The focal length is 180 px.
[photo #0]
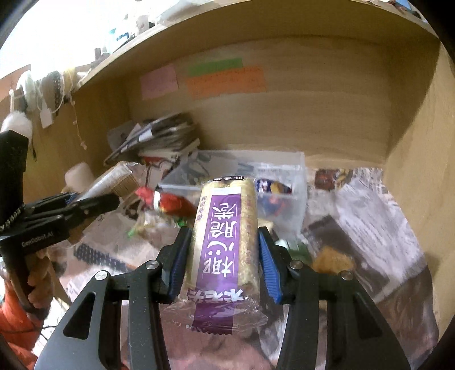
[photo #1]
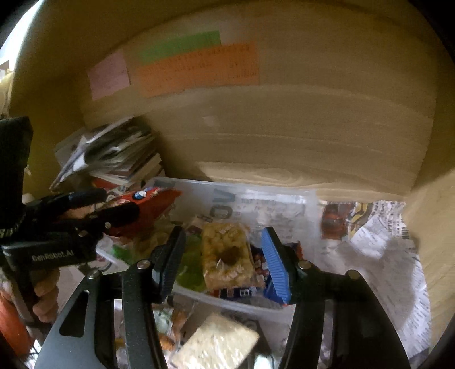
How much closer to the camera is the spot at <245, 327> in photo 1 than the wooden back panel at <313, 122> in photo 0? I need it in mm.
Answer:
218 mm
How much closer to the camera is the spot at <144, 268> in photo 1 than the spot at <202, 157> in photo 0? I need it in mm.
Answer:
364 mm
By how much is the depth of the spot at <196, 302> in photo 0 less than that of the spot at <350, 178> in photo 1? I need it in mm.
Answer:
157 mm
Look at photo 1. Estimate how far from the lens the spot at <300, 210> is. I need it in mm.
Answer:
around 280 mm
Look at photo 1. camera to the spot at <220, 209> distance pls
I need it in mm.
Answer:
around 316 mm
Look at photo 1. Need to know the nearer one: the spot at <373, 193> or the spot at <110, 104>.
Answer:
the spot at <373, 193>
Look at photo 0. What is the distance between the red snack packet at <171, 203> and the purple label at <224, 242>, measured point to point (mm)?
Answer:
around 139 mm
